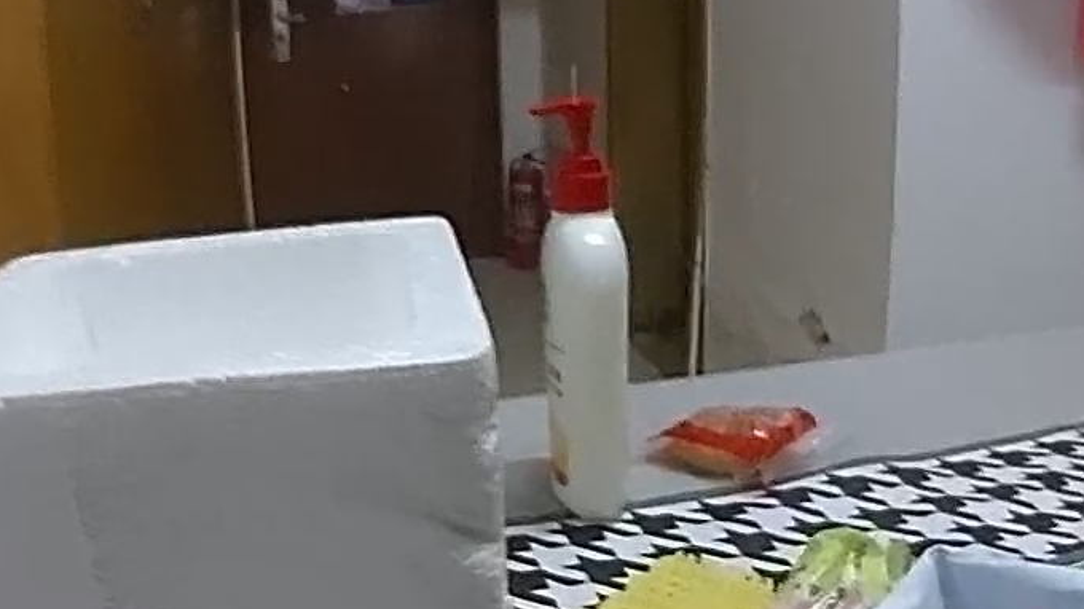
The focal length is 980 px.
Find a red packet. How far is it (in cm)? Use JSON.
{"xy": [737, 439], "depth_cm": 51.2}
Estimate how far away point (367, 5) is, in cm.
364.3
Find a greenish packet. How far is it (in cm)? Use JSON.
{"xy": [840, 582], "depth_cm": 36.7}
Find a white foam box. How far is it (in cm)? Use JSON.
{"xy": [203, 534], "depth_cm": 22.1}
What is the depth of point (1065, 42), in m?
1.470
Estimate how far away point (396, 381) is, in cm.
22.1
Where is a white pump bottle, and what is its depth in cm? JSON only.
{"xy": [585, 343], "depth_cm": 44.8}
